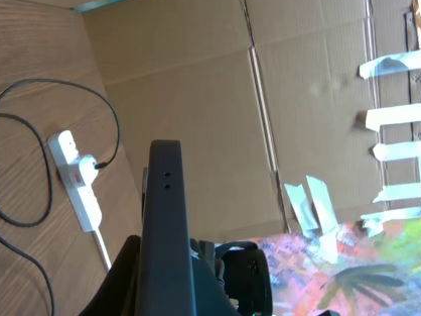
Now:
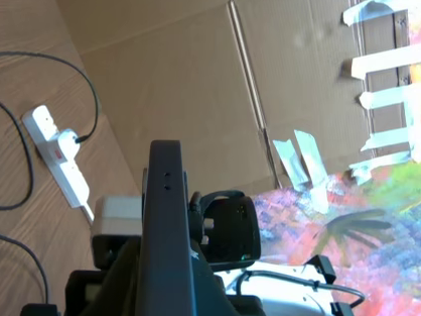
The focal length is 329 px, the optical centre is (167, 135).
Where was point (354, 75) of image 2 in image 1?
[368, 126]
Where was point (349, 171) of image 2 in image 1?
[361, 221]
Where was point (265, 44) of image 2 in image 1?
[282, 90]
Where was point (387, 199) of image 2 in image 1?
[399, 255]
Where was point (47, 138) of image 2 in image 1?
[69, 162]
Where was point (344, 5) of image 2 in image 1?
[361, 59]
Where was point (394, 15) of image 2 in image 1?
[409, 72]
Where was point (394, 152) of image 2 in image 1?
[407, 207]
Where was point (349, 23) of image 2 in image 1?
[365, 77]
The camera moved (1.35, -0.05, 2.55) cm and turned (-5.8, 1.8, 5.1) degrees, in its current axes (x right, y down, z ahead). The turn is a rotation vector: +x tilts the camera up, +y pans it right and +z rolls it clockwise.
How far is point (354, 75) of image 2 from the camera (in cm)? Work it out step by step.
Same point in image 1: (368, 126)
Lens distortion: small
Corrected for the turn = (368, 126) rotated by (5.8, -1.8, -5.1) degrees = (353, 76)
Disparity in x = 353 - 354 = -1 px, too small to triangulate
Depth ≈ 92.4 cm
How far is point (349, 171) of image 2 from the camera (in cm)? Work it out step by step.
Same point in image 1: (361, 221)
Lens distortion: small
Corrected for the turn = (361, 221) rotated by (5.8, -1.8, -5.1) degrees = (349, 169)
Disparity in y = 169 - 171 = -2 px, too small to triangulate
Depth ≈ 105.5 cm
